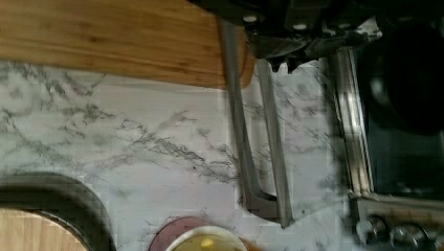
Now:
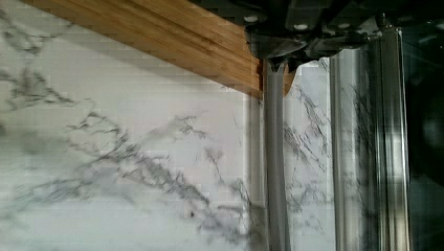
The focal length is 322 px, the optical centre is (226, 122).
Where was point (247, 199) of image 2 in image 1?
[232, 156]
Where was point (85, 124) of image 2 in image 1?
[123, 126]
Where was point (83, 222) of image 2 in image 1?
[131, 176]
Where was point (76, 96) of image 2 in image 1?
[115, 112]
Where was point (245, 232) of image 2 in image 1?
[233, 176]
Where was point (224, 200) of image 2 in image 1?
[215, 158]
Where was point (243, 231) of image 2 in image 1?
[231, 175]
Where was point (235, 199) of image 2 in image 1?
[222, 156]
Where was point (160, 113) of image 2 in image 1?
[164, 112]
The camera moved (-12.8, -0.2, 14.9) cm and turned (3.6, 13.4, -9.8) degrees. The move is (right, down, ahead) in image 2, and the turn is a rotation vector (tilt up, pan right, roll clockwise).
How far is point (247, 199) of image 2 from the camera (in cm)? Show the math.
In image 1: (232, 156)
Lens distortion: small
With the camera's turn undone = (232, 156) rotated by (-3.6, -13.4, 9.8) degrees = (148, 172)
Parallax in x = 148 − 247 = -99 px
Pixels from centre = 148 − 226 = -78 px
Depth = (focal length × move right − pixels from centre × move ahead) / parallax = (322 × (-12.8) − (-78) × 14.9) / (-99) = (-4121.6 − (-1162.2)) / (-99) = -2959.4 / (-99) = 29.9 cm
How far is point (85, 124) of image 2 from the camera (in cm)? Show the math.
In image 1: (123, 126)
Lens distortion: small
With the camera's turn undone = (123, 126) rotated by (-3.6, -13.4, 9.8) degrees = (31, 121)
Parallax in x = 31 − 85 = -54 px
Pixels from centre = 31 − 226 = -195 px
Depth = (focal length × move right − pixels from centre × move ahead) / parallax = (322 × (-12.8) − (-195) × 14.9) / (-54) = (-4121.6 − (-2905.5)) / (-54) = -1216.1 / (-54) = 22.5 cm
